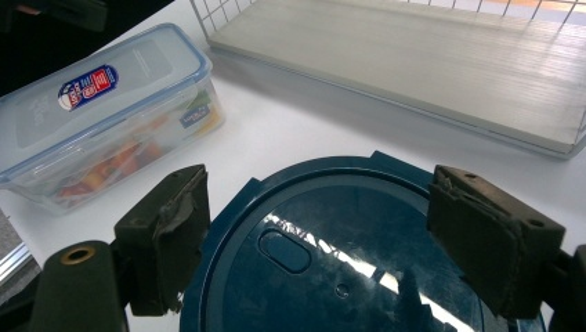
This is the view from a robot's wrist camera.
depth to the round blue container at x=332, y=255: 14 cm.
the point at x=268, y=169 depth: 26 cm.
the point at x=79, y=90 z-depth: 26 cm.
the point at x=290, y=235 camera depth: 15 cm.
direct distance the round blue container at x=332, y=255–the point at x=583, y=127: 22 cm.
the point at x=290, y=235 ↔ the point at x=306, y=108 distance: 18 cm.
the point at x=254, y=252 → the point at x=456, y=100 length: 21 cm.
